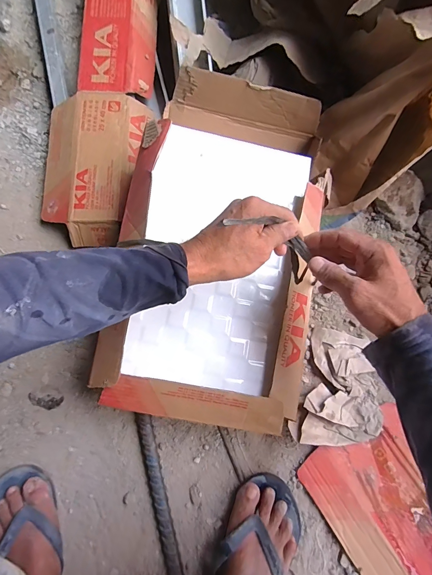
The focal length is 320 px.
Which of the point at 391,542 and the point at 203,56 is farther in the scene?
the point at 203,56

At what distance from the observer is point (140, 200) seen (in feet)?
1.434

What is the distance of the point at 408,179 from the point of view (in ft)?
1.988

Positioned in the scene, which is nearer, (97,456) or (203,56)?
(97,456)

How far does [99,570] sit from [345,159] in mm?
751

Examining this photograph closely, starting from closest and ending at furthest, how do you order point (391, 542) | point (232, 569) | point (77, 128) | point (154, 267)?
1. point (154, 267)
2. point (232, 569)
3. point (391, 542)
4. point (77, 128)

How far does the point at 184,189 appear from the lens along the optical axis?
1.547 ft

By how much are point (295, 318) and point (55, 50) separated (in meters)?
0.727

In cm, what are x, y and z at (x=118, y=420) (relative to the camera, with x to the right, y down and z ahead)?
(-16.1, 21.9, 52.0)

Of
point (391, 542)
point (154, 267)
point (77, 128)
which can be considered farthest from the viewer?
point (77, 128)

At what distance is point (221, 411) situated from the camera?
42.6cm

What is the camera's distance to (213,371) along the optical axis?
445 millimetres

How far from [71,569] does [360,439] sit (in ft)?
1.570

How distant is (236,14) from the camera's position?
0.726 metres

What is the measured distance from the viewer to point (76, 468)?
0.503m

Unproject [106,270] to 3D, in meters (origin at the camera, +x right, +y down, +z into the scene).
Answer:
(-0.089, -0.014, 0.258)

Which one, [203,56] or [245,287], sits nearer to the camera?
[245,287]

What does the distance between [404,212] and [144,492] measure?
67.3cm

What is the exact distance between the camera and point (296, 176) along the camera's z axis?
20.98 inches

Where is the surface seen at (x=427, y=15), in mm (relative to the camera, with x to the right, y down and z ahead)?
(259, -333, 386)

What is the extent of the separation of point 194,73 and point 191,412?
51.0 cm

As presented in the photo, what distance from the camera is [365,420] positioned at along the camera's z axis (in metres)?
0.502

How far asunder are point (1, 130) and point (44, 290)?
1.970ft
